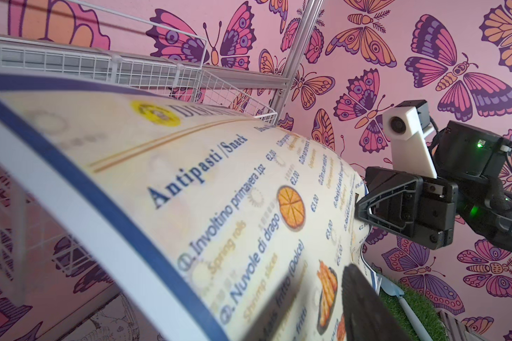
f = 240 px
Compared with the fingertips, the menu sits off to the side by 21 mm to the left.
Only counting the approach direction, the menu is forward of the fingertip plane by 5 mm.
